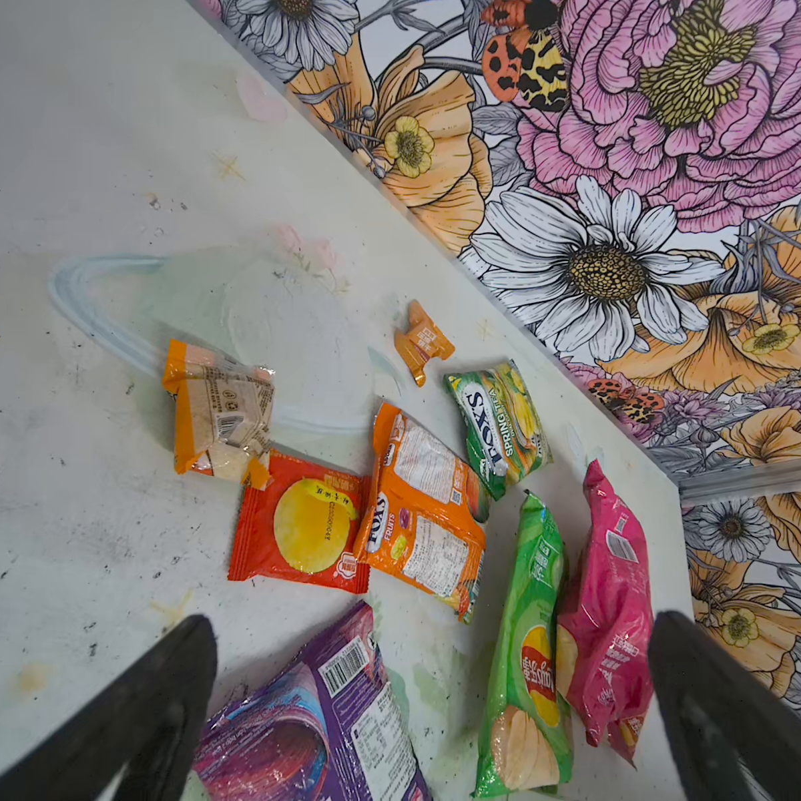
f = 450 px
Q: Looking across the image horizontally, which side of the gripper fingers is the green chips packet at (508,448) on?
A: right
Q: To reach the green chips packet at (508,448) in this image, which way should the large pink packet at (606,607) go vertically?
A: up
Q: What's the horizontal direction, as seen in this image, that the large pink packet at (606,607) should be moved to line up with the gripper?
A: left
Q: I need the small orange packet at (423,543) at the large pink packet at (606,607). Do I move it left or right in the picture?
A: right
